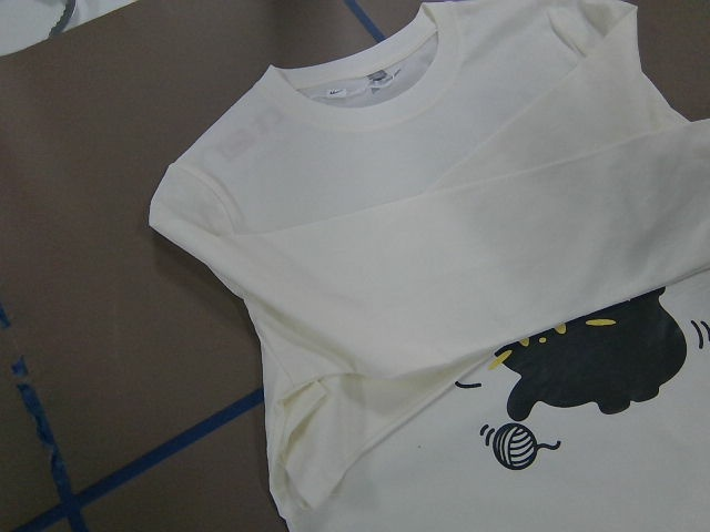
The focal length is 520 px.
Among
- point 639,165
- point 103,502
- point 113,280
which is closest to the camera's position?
point 103,502

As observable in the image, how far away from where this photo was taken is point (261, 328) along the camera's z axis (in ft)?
1.260

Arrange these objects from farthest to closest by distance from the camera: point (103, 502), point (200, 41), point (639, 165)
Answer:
point (200, 41) > point (639, 165) > point (103, 502)

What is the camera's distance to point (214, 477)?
353mm

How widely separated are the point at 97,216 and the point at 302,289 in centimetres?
18.1

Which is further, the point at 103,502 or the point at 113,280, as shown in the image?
the point at 113,280

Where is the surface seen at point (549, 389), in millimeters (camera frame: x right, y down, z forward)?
(142, 88, 377)

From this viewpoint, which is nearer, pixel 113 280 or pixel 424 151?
pixel 113 280

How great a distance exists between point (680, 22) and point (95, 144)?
56.3 centimetres

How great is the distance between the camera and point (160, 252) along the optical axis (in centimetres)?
41.1

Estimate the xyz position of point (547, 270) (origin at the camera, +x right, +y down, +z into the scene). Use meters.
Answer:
(0.151, 0.002, 0.408)

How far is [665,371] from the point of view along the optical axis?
1.254ft

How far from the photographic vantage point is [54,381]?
37.3cm

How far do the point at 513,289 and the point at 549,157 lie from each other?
128 millimetres

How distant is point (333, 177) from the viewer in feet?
1.430

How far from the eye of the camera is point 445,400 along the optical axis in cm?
37.3

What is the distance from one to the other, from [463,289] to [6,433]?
1.137 feet

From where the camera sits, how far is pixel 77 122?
452 millimetres

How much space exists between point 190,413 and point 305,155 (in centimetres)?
22.7

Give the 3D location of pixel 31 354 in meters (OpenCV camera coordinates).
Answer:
(-0.240, 0.063, 0.380)

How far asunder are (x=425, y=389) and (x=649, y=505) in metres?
0.169

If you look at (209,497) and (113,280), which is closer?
(209,497)

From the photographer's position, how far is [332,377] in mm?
372
